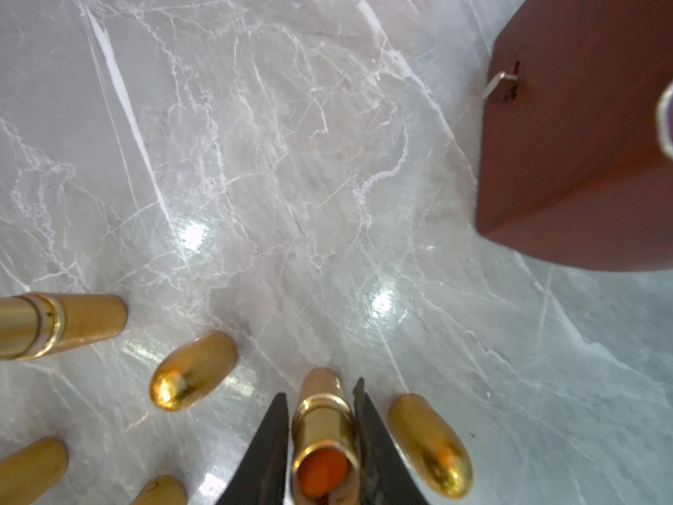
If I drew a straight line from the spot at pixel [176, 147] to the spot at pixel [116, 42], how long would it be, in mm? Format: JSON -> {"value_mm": 62}
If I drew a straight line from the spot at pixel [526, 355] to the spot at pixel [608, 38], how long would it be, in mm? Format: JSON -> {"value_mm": 108}
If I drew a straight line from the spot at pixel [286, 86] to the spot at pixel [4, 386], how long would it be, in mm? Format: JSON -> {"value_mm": 173}
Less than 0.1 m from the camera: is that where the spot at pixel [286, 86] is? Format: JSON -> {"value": false}
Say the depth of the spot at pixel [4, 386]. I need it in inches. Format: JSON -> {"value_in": 4.4}
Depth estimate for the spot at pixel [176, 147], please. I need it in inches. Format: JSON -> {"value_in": 5.1}
